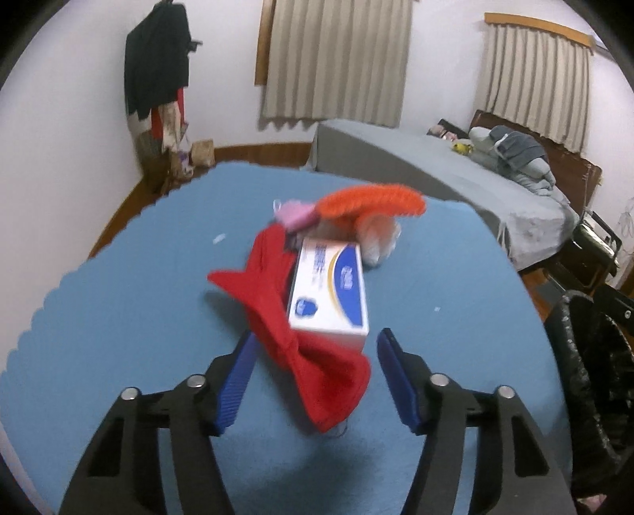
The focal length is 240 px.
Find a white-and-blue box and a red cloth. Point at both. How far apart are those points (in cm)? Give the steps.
White-and-blue box: at (331, 293), depth ≈ 17.0 cm
Red cloth: at (301, 345), depth ≈ 14.6 cm
Difference across the image ≈ 3.6 cm
Depth difference = 17.0 − 14.6 = 2.4 cm
Distance = √(difference across the image² + depth difference²) = √(3.6² + 2.4²) = 4.3 cm
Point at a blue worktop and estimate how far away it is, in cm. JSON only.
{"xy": [119, 317], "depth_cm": 16.4}
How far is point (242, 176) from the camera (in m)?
0.427
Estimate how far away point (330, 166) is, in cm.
170.5
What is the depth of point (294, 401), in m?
0.136
